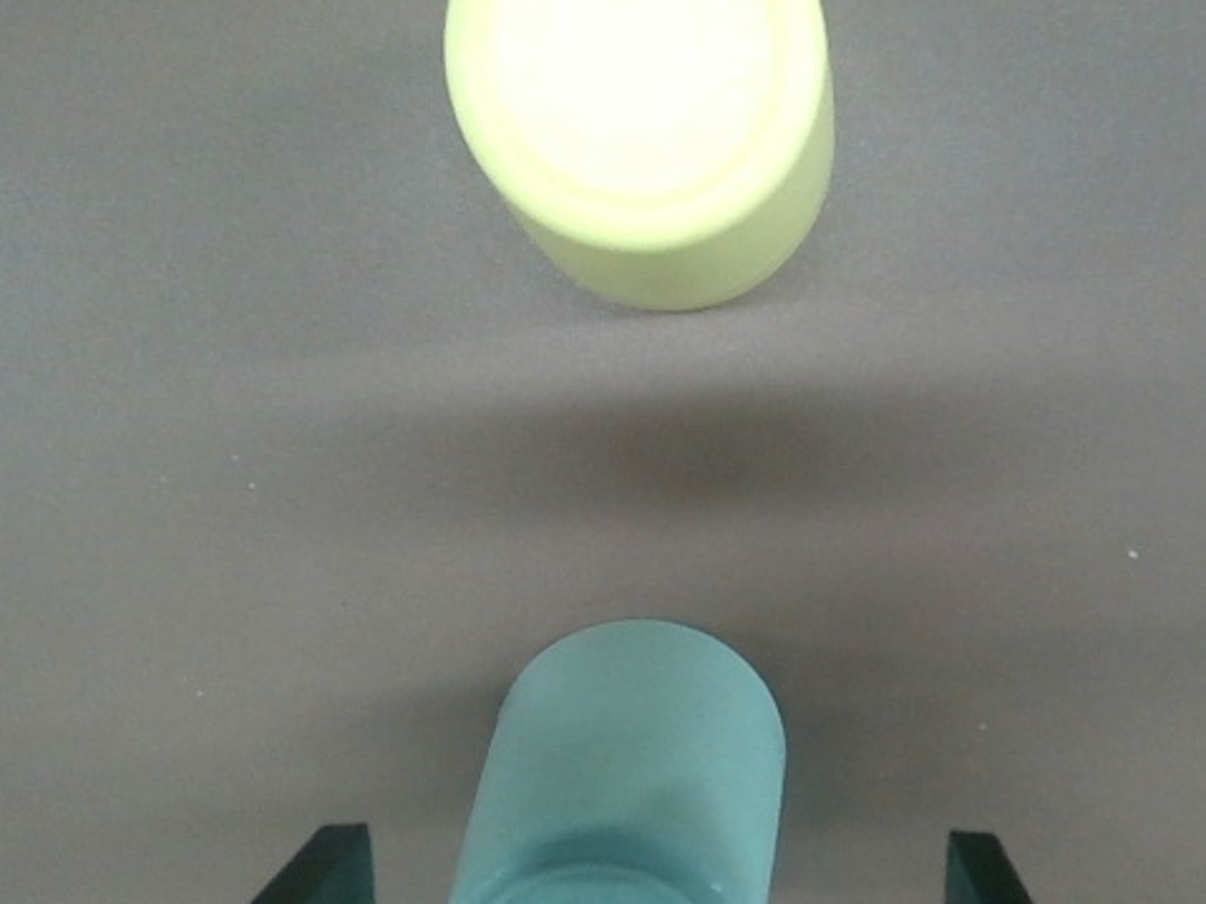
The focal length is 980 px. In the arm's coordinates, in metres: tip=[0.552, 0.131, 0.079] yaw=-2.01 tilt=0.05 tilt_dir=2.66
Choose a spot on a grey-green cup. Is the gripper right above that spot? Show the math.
Grey-green cup: at (618, 890)
Spot straight below the gripper: (671, 840)
Offset right in the picture ≈ -0.010 m
Offset up in the picture ≈ -0.006 m
Picture right, in the arm's axes = (cos(yaw), sin(yaw)) = (cos(-2.01), sin(-2.01)) = (-0.425, -0.905)
Picture up, in the arm's axes = (-sin(yaw), cos(yaw)) = (0.905, -0.425)
Move = offset right × picture right + offset up × picture up = -0.010 × (-0.425, -0.905) + (-0.006) × (0.905, -0.425) = (-0.001, 0.012) m
Goal = tip + move = (0.552, 0.131) + (-0.001, 0.012) = (0.551, 0.143) m
Distance to move = √((-0.001)² + 0.012²) = 0.012 m
Lined up (within 0.02 m)? 0.012 < 0.02, so yes
